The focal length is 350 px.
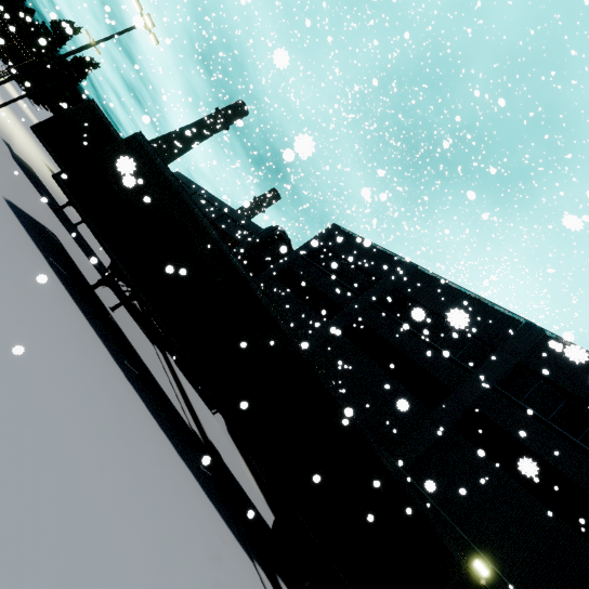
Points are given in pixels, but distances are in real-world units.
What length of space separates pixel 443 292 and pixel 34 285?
64.6 feet

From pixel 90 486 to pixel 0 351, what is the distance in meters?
2.25

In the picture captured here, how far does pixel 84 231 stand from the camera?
1892 cm

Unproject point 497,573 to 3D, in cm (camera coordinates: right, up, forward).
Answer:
(691, -943, 1183)

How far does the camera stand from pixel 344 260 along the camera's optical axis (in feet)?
83.8

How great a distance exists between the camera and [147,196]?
33.6ft

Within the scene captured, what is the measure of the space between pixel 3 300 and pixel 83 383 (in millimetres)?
1959

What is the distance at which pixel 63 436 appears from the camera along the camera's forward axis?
16.2 ft

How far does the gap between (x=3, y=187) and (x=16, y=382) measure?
339 inches

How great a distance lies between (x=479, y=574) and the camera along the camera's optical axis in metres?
12.1

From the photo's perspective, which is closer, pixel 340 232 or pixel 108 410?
pixel 108 410

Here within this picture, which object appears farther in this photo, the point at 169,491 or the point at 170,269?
the point at 170,269

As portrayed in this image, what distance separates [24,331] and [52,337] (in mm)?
868

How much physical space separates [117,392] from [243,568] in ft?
15.5

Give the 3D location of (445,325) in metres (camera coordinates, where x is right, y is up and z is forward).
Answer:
(8.53, -1.70, 19.34)

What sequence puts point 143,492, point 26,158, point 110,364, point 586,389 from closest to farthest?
point 143,492 < point 110,364 < point 586,389 < point 26,158

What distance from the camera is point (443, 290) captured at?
2087 cm

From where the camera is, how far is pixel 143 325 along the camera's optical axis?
16116 millimetres

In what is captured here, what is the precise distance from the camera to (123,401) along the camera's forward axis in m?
7.85

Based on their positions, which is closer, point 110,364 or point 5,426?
point 5,426

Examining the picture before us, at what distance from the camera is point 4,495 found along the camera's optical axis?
11.4 feet

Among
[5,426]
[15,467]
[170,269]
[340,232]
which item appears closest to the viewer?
[15,467]

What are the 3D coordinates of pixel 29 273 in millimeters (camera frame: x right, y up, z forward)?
(-5869, 484, 7823)
